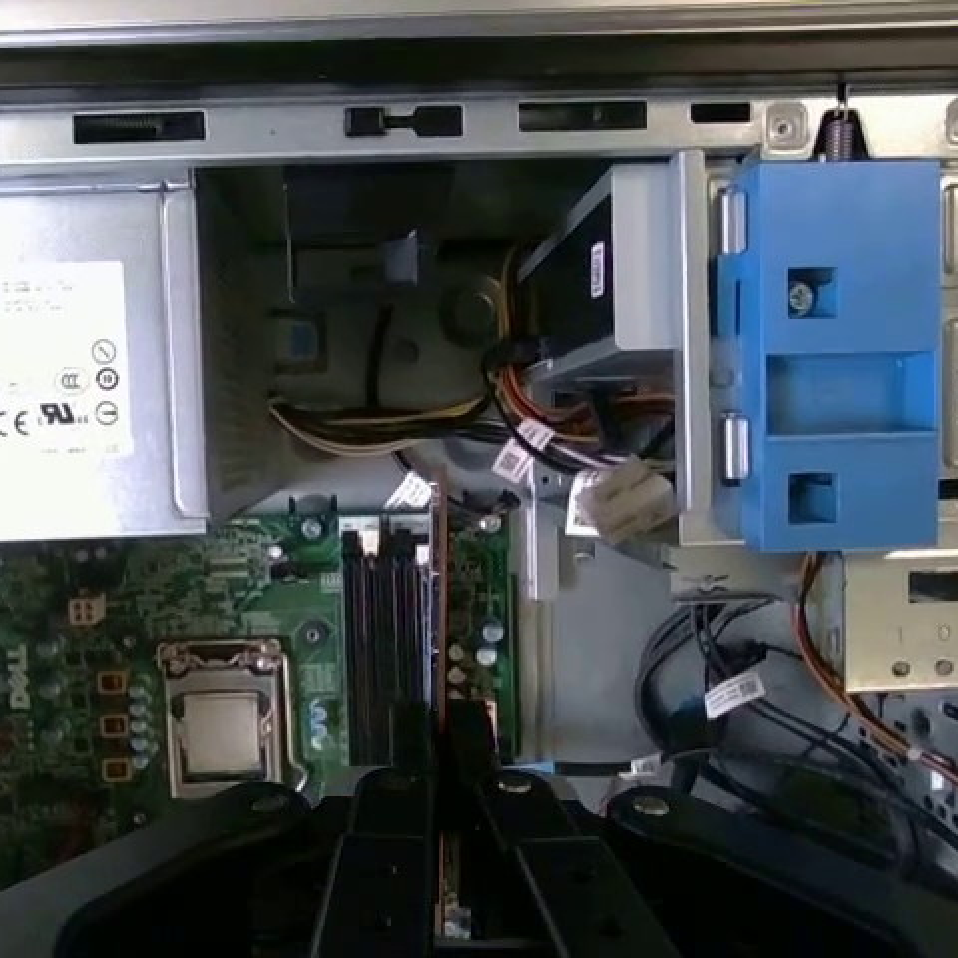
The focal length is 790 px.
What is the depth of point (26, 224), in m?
0.172
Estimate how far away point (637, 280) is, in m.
0.174
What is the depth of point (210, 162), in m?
0.165
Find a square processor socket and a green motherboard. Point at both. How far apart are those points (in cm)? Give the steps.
Square processor socket: pixel (226, 687), depth ≈ 32.0 cm
Green motherboard: pixel (132, 677), depth ≈ 32.2 cm
Gap across the image ≈ 3.9 cm
Depth gap = 32.2 - 32.0 = 0.2 cm
Straight-line distance = √(gap across the image² + depth gap²) = √(3.9² + 0.2²) = 3.9 cm
